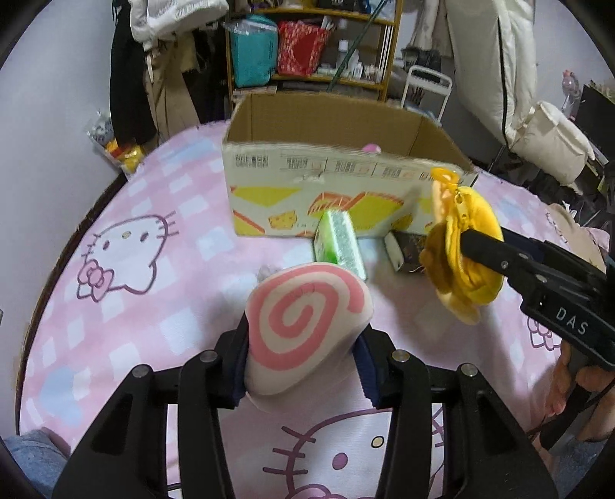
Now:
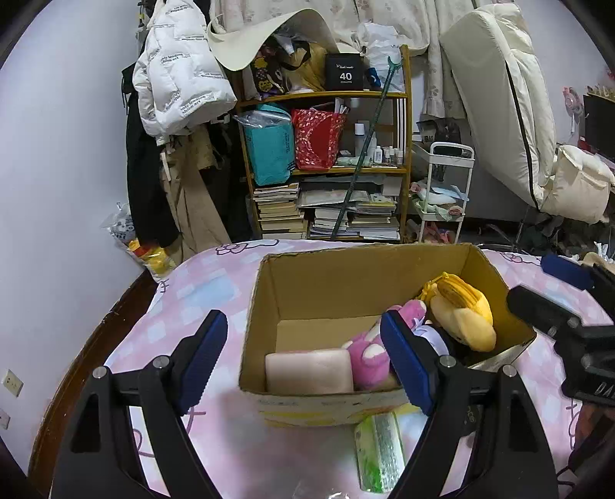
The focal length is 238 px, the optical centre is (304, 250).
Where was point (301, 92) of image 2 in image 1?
[291, 7]
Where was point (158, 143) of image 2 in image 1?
[145, 48]
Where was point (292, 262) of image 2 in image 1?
[270, 100]
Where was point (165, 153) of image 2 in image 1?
[150, 57]
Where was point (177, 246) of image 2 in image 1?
[153, 144]
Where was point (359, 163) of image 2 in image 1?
[338, 73]
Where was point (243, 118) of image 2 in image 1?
[232, 25]
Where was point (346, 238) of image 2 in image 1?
hidden
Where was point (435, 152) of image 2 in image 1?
[413, 74]
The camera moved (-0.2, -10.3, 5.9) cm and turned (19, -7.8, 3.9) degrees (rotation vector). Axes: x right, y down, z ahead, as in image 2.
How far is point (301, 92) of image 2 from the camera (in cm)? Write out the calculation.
In image 1: (291, 7)
Lens distortion: too large to triangulate
Depth by eye ≈ 80.7 cm
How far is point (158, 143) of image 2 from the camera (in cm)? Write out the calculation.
In image 1: (145, 48)
Lens distortion: too large to triangulate
Depth by eye ≈ 69.7 cm
